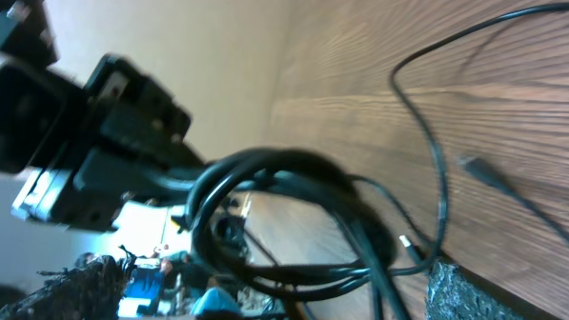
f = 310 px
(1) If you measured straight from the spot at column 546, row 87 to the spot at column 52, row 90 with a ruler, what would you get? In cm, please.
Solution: 30.5
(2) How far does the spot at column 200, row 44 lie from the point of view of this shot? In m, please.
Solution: 0.867
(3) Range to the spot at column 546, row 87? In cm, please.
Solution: 22.3
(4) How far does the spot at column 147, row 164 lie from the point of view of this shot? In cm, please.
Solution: 15.8
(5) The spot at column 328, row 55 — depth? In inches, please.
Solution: 24.1
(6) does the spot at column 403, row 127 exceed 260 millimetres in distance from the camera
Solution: yes
